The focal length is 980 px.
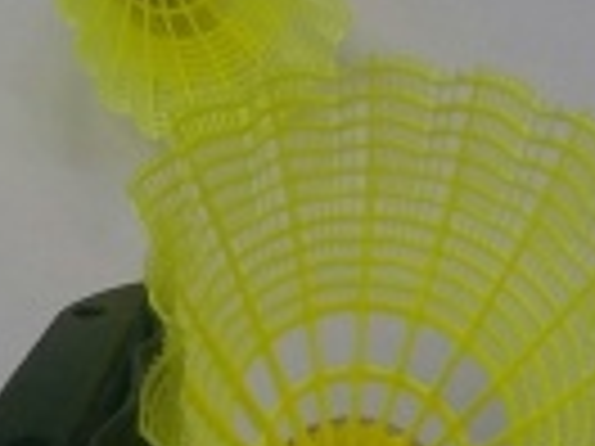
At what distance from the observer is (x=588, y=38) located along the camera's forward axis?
0.872 feet

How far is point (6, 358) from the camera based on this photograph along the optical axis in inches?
7.50

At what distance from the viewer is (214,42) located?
0.25 m

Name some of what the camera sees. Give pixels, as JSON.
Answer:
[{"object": "yellow mesh shuttlecock", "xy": [416, 313]}]

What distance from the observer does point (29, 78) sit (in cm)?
26.2

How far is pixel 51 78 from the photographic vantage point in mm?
262

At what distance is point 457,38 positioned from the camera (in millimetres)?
268

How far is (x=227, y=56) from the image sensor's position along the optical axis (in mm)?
251

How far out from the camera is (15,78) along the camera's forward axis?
26.2cm
